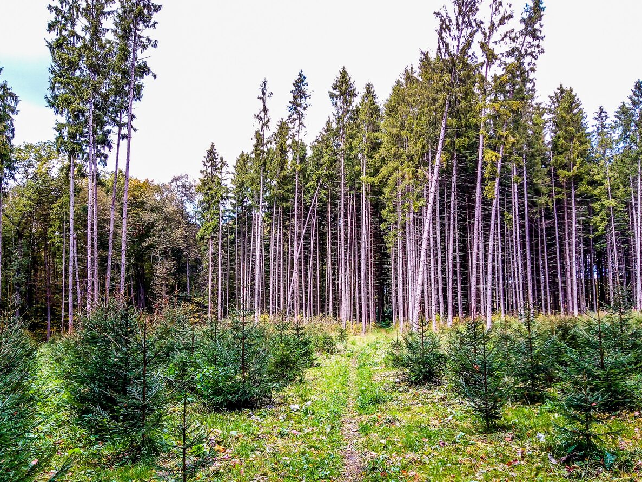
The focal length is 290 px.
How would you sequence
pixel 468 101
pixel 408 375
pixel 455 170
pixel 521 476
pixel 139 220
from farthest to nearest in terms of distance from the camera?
pixel 139 220 → pixel 455 170 → pixel 468 101 → pixel 408 375 → pixel 521 476

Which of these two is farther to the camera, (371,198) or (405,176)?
(371,198)

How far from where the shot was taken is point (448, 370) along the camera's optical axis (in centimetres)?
879

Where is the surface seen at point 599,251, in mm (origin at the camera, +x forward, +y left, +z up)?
(38556, -36951, -1334)

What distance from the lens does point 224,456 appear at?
526 centimetres

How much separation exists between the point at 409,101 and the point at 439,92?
1857 millimetres

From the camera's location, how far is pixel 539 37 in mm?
16385

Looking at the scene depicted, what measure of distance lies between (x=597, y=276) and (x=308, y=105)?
44722mm

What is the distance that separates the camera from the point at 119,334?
5400 millimetres

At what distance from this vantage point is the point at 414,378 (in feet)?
31.0

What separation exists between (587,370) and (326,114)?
28.5 m

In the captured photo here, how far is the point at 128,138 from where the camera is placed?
17.9m

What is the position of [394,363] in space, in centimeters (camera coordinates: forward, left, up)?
(1095, -276, -463)

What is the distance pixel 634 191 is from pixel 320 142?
34136 mm

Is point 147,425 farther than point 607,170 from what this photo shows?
No

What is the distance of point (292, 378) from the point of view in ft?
33.1

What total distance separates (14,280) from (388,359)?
123 ft

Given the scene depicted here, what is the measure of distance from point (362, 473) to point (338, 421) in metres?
2.41

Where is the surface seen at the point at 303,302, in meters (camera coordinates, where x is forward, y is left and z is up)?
(33.47, 1.99, -7.09)

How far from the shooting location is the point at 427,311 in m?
25.0

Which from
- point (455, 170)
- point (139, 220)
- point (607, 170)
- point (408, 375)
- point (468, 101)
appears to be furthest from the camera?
point (139, 220)

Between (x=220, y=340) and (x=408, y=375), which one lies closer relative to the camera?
(x=220, y=340)

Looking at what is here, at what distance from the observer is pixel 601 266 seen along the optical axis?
4006cm
